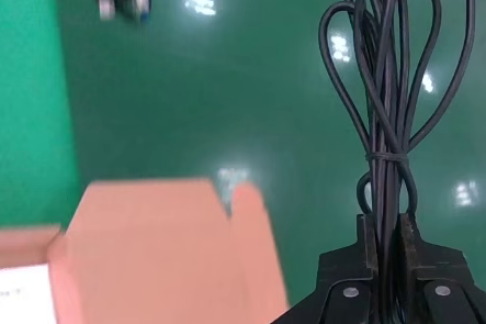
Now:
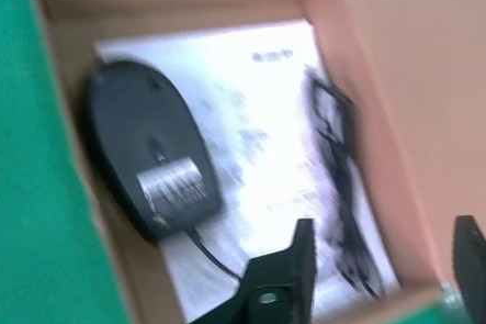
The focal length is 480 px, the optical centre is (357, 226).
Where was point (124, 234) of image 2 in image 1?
out of view
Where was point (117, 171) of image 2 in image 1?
out of view
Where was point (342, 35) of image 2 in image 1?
[68, 285]
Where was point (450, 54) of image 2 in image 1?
[154, 302]
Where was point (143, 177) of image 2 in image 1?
out of view
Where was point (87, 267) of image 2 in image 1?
out of view
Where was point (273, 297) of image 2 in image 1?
on the gripper
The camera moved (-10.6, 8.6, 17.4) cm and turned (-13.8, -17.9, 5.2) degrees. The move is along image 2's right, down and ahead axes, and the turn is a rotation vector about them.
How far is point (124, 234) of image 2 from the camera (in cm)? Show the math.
Same point in image 1: out of view, so can't triangulate
Depth by eye: about 28.6 cm
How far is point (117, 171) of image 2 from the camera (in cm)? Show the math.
Same point in image 1: out of view, so can't triangulate
Depth by eye: about 27.2 cm
